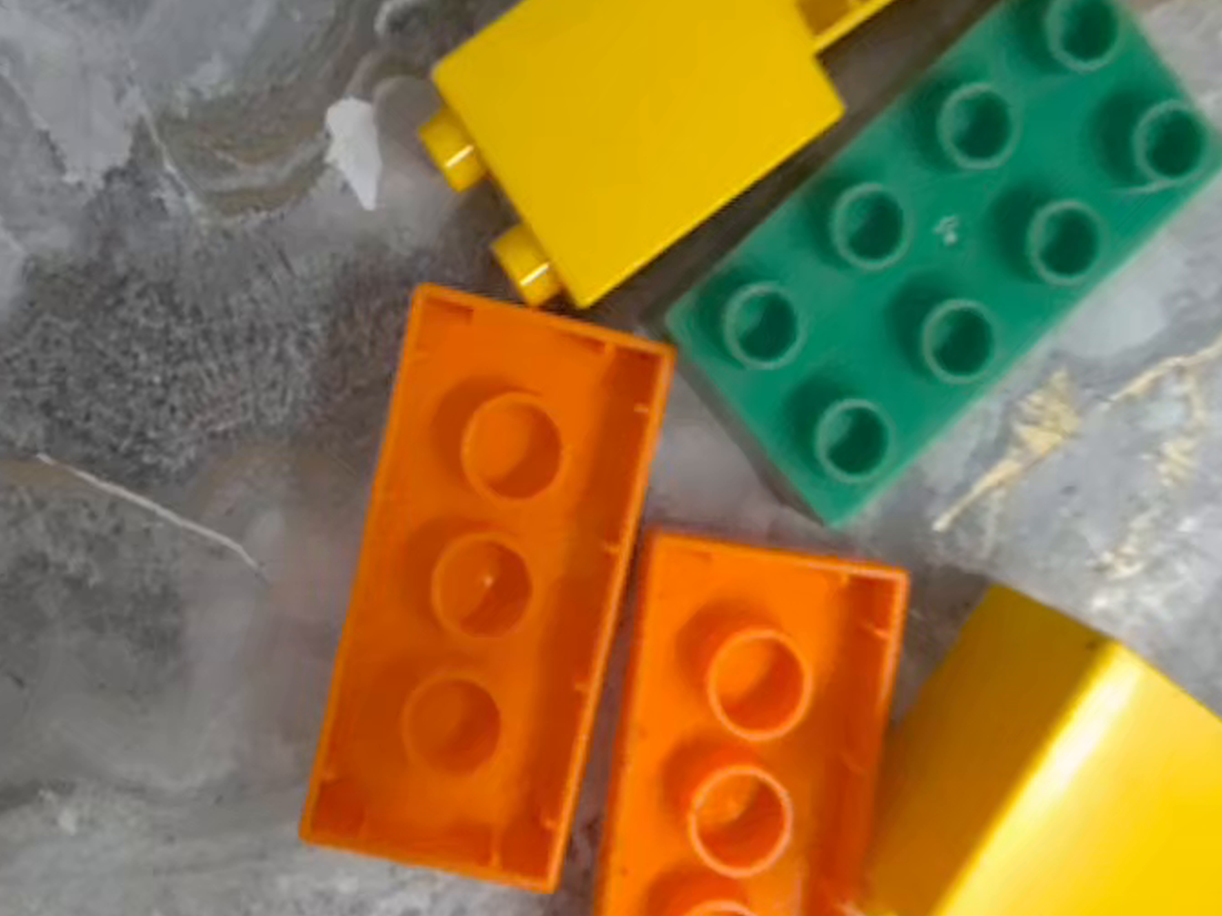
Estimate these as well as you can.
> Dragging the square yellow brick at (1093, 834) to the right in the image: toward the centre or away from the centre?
away from the centre
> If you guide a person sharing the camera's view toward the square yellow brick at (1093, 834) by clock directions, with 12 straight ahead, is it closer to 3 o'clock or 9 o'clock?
3 o'clock
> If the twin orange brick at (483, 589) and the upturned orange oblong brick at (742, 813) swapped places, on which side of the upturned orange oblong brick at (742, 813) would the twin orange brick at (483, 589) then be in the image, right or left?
right
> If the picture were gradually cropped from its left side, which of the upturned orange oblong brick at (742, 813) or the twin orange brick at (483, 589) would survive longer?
the upturned orange oblong brick
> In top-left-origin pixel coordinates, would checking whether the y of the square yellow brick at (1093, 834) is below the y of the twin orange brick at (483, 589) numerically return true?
no
